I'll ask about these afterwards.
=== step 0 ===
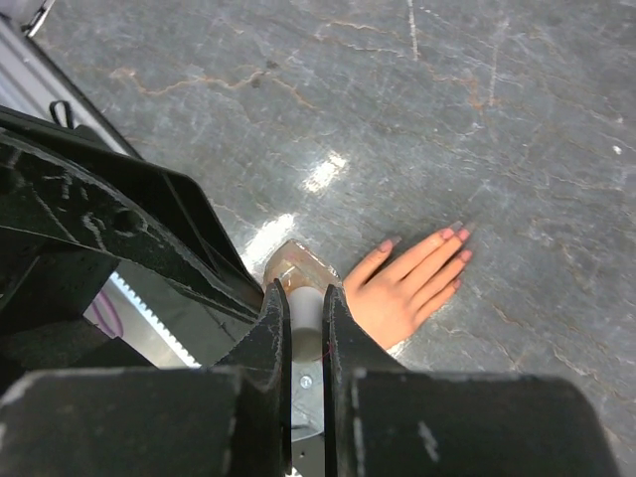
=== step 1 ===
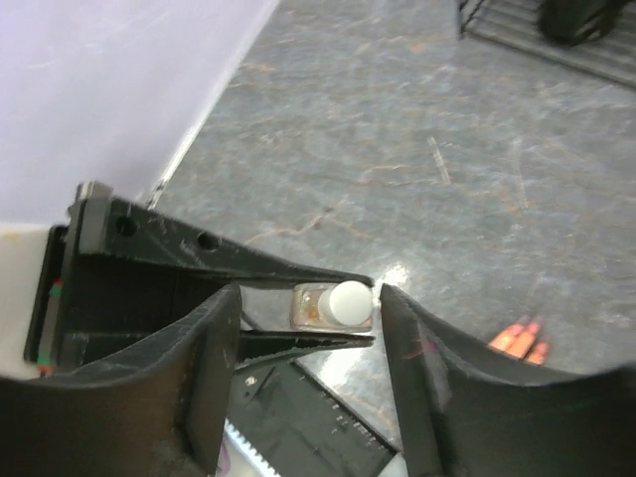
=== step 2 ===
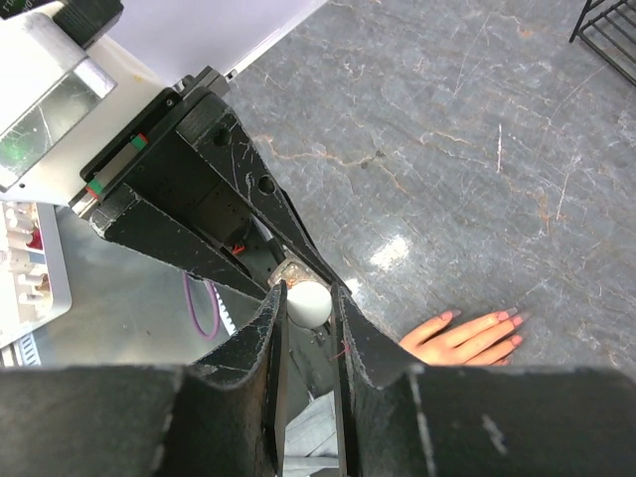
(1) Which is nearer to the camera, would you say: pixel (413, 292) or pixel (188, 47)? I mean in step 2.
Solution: pixel (413, 292)
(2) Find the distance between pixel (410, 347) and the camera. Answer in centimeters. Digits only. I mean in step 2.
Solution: 46.0
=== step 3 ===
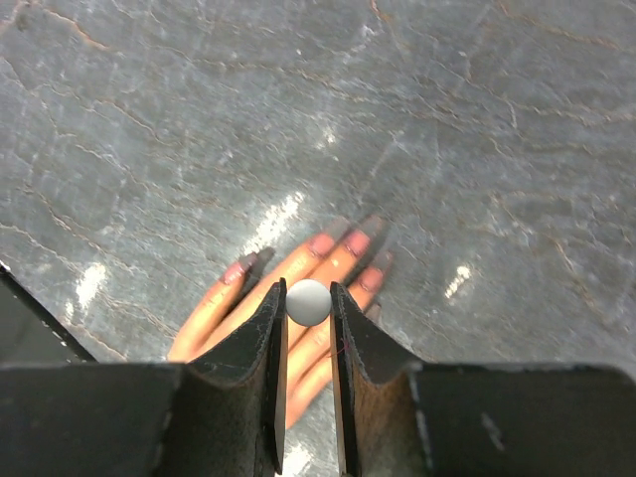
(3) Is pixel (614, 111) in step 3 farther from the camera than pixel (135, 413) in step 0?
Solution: yes
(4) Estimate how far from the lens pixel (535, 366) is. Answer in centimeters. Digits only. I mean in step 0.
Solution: 38.7
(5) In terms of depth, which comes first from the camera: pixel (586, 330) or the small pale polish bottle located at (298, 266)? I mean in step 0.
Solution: small pale polish bottle located at (298, 266)
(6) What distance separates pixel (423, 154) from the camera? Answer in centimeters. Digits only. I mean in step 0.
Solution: 40.2
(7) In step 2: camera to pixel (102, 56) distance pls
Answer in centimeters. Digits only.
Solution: 12.6
